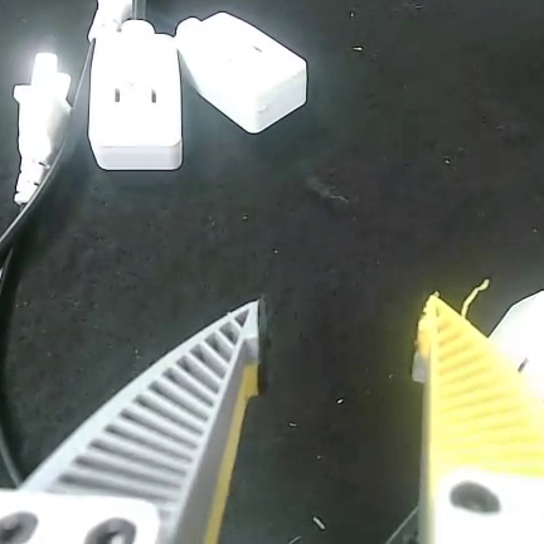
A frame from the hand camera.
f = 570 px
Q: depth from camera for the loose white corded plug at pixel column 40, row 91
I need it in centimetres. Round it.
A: around 20 centimetres
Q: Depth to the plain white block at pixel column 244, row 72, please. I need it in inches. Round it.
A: around 9 inches
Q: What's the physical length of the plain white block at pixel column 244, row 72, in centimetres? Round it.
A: around 6 centimetres
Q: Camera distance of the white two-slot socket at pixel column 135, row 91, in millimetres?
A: around 210 millimetres
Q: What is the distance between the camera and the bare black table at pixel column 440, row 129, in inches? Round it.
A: around 10 inches
